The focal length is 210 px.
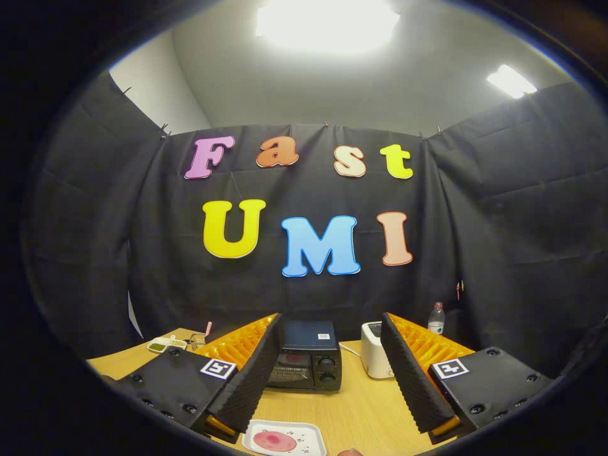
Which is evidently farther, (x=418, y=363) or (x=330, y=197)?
(x=330, y=197)

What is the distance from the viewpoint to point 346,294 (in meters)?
0.88

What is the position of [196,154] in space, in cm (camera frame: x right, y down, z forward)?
(-70.3, -53.5, 112.3)

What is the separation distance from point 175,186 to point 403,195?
1295mm

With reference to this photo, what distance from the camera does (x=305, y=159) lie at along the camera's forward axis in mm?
1067

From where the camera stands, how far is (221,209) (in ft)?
3.28

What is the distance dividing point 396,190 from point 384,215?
19.2cm

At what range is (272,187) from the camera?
3.374 ft

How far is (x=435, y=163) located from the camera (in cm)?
104.2

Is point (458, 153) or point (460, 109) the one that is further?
point (460, 109)

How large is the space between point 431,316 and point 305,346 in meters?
0.45

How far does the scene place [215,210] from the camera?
3.275 ft

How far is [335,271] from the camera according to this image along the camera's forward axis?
912 millimetres

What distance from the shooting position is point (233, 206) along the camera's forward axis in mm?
1005

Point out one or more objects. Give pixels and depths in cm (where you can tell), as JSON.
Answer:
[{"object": "small black toaster oven", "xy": [306, 361], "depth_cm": 37.4}, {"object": "white plate", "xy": [285, 438]}, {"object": "white toaster", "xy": [375, 358], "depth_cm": 41.4}, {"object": "small dish", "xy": [166, 345]}, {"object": "water bottle", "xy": [436, 318]}, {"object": "wooden table", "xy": [357, 411]}]

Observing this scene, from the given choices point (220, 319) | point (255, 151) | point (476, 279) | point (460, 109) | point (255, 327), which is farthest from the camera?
point (460, 109)

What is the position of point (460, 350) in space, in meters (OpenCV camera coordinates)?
(0.076, 0.072, 0.064)

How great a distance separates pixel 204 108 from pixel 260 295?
2.96 metres
